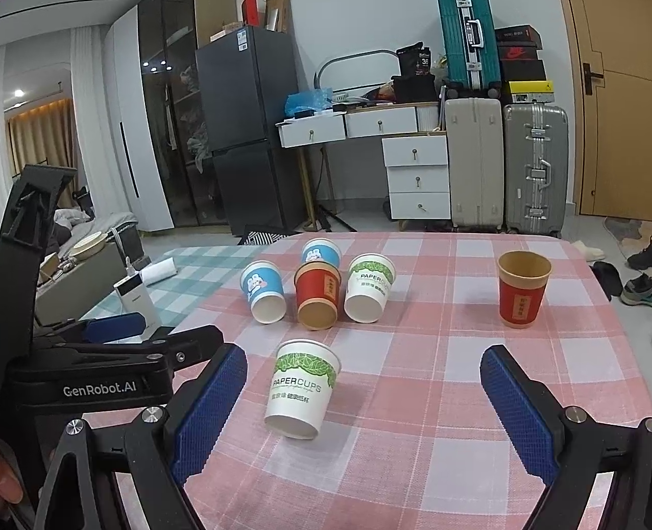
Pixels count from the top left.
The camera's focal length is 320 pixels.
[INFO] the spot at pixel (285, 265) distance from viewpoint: 2.1 ft
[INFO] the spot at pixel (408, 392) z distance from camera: 1.0 ft
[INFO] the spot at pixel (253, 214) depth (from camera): 7.2 ft
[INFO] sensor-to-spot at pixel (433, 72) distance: 4.8 ft
